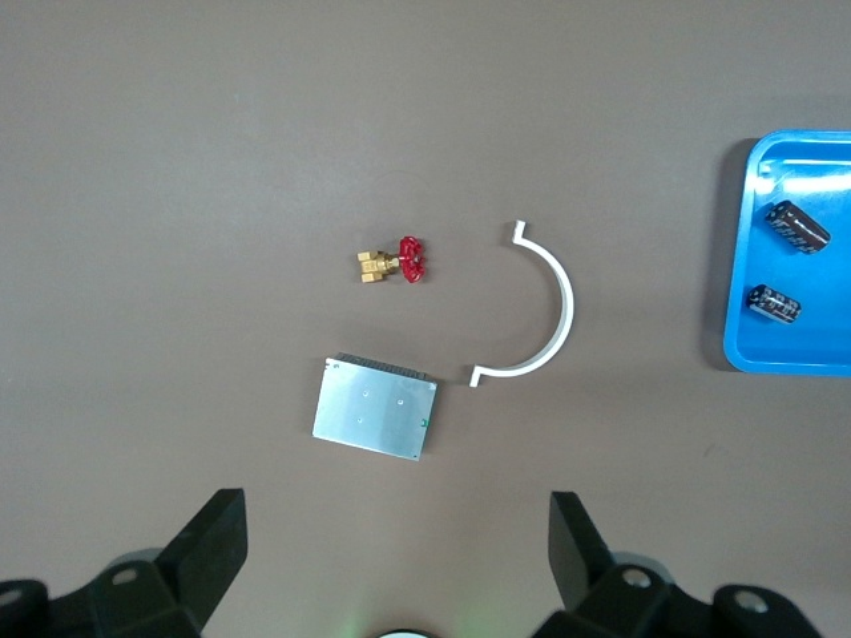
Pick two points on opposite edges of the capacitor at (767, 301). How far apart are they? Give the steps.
Physical size ≈ 5.6 cm
Edges: (749, 293), (797, 316)
Apparent size = sqrt((797 - 749)^2 + (316 - 293)^2) = 53 px
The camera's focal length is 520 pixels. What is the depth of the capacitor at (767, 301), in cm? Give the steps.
Depth = focal length * physical size / apparent size = 520 * 5.6 / 53 = 54.9 cm
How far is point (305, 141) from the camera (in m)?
0.586
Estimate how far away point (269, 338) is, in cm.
62.7
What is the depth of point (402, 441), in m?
0.603
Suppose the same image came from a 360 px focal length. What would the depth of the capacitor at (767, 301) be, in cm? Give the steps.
Depth = focal length * physical size / apparent size = 360 * 5.6 / 53 = 38.0 cm
